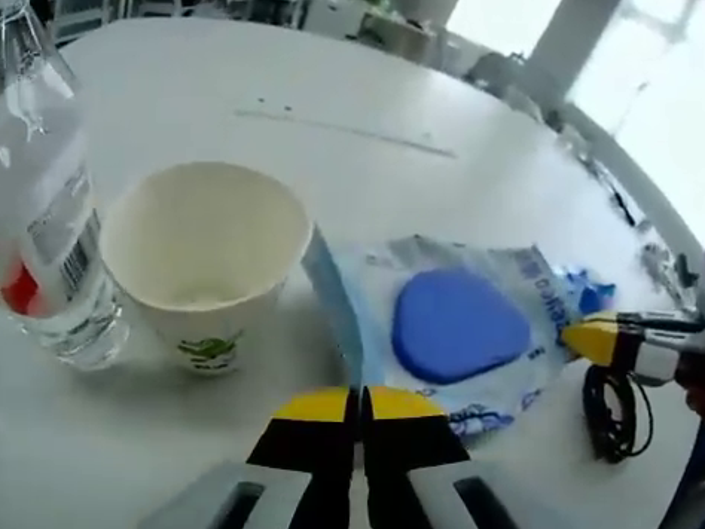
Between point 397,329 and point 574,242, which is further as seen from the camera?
point 574,242

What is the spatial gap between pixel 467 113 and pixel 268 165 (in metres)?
0.538

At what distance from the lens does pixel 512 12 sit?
2228 millimetres

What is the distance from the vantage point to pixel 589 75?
5.449 feet

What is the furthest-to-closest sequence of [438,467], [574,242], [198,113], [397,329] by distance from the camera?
[574,242] → [198,113] → [397,329] → [438,467]

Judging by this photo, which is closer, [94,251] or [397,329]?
[94,251]

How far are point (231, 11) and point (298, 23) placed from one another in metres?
0.692

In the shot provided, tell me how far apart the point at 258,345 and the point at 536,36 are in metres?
3.470

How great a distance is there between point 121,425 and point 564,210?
0.628 meters

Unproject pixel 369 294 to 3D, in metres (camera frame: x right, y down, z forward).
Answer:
(0.009, 0.016, 0.167)

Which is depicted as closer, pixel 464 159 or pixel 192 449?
pixel 192 449

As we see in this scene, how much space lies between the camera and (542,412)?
7.42 inches

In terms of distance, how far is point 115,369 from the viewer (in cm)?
11.9

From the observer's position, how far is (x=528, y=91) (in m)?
1.915

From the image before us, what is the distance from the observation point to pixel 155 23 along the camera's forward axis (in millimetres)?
492

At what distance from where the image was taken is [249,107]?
0.311 meters

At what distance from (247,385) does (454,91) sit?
2.772 ft

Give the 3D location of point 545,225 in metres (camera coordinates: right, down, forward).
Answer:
(0.273, -0.053, 0.386)

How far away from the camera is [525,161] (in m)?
0.546

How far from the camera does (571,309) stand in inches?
8.08

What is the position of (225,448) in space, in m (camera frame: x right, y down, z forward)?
(-0.058, 0.086, 0.120)

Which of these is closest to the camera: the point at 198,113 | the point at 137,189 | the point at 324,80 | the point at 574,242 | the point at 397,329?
the point at 137,189

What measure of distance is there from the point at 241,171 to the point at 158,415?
119mm
